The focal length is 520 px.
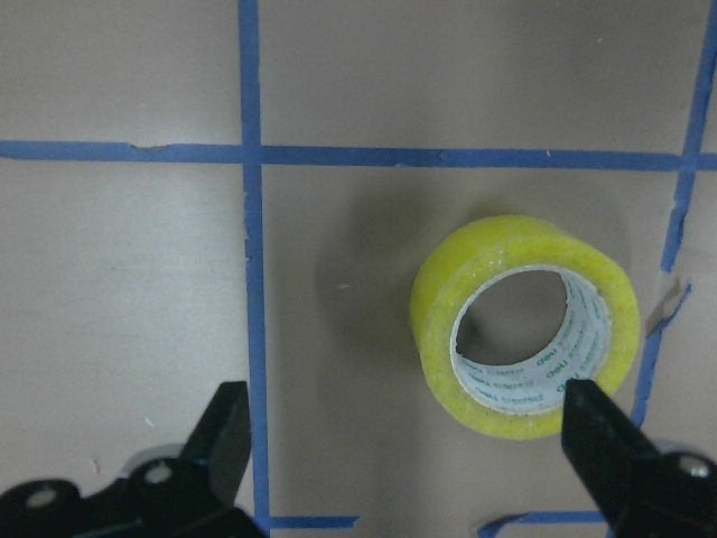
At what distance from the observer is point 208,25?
25.6 centimetres

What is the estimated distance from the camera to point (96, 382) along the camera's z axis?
308 mm

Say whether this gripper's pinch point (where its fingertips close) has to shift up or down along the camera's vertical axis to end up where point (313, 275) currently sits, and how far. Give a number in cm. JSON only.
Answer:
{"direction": "up", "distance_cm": 3.4}

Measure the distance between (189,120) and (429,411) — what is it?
217 mm

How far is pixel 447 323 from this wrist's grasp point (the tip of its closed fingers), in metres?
0.102

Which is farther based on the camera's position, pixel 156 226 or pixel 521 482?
pixel 521 482

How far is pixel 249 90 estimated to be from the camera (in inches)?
10.44

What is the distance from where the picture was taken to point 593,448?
0.125 meters

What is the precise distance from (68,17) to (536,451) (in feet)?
1.176

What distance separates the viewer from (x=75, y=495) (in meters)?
0.098

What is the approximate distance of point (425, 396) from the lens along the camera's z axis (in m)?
0.322

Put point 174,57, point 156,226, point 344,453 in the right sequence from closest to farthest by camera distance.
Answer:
point 174,57 → point 156,226 → point 344,453

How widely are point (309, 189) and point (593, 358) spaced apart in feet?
0.571

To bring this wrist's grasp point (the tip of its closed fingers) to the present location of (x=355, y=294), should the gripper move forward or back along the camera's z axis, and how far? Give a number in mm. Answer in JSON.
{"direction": "forward", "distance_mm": 141}

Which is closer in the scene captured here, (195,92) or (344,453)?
(195,92)

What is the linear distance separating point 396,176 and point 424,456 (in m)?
0.178

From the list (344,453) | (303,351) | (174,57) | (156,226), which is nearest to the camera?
(174,57)

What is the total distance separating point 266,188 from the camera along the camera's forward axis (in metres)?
0.280

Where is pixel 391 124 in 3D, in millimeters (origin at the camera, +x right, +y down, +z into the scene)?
(12, -74, 274)

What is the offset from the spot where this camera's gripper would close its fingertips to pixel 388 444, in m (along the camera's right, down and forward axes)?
(0.001, 0.073, 0.170)

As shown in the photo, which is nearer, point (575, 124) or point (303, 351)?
point (575, 124)

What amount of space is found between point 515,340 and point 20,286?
0.284m

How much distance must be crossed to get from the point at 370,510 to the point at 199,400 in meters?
0.133

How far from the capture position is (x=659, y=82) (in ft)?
0.897

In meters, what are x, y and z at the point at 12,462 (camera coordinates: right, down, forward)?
(-0.218, 0.120, 0.320)

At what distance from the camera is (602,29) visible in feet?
0.869

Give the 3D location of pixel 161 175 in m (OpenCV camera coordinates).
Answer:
(-0.108, -0.048, 0.275)
